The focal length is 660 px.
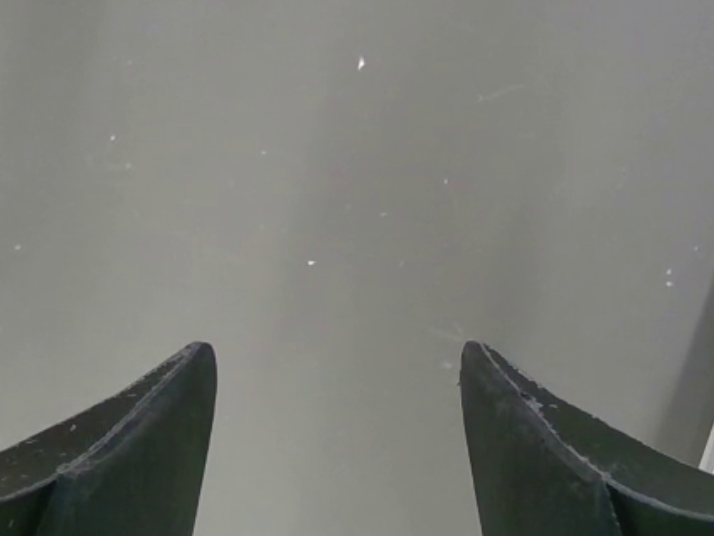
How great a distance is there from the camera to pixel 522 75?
12.45 inches

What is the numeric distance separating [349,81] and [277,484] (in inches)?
8.35

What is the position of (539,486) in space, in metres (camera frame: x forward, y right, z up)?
(0.091, 0.025, -0.030)

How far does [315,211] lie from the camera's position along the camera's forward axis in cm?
34.5

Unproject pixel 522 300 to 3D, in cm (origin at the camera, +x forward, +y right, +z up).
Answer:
(30.8, 7.7, -1.5)

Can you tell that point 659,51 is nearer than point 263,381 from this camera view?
Yes

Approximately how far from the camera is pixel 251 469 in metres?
0.345

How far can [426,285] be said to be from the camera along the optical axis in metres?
0.323

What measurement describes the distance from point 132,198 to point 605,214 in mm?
257

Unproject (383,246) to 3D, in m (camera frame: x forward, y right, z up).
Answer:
(0.332, 0.013, 0.011)

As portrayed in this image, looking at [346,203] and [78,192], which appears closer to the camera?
[346,203]

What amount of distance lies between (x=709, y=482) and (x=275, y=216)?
293 millimetres

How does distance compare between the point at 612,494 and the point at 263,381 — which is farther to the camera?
the point at 263,381

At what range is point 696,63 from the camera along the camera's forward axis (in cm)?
29.3

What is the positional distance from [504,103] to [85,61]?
0.255 meters

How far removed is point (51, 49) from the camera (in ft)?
1.339

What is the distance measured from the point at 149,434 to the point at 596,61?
0.918ft

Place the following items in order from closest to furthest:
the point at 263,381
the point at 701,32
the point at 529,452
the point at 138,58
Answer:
the point at 529,452
the point at 701,32
the point at 263,381
the point at 138,58

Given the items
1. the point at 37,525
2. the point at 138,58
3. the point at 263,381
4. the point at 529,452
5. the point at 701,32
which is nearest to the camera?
the point at 37,525

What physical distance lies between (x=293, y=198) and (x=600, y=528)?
292 millimetres

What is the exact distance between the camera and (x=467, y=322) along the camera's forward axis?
316 mm

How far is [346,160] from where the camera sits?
341 millimetres

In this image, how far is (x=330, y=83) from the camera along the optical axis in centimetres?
34.7
